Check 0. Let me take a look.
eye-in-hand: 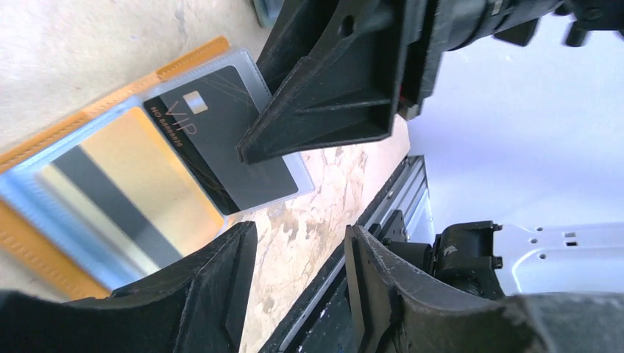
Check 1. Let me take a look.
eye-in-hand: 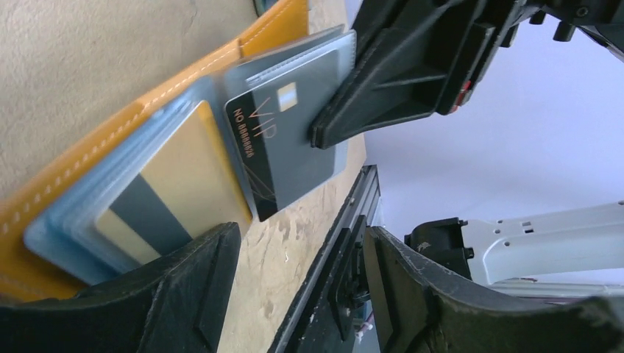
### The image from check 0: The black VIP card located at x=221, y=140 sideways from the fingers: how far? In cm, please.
left by 4.4

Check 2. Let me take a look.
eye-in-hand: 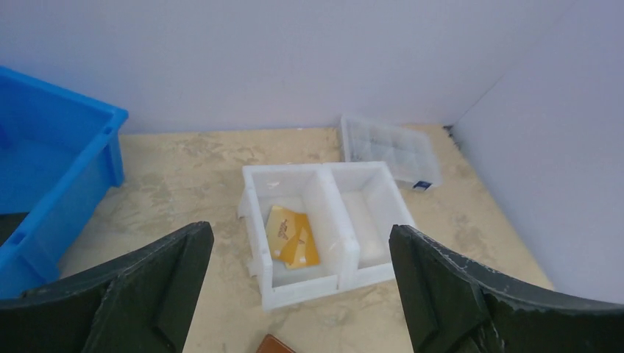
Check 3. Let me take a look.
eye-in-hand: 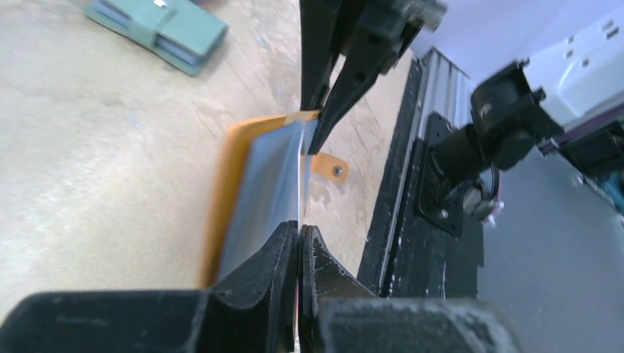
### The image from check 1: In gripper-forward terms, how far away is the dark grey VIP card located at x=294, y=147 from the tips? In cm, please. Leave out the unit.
2.9

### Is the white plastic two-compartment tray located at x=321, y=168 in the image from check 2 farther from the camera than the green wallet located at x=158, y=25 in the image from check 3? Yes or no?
yes

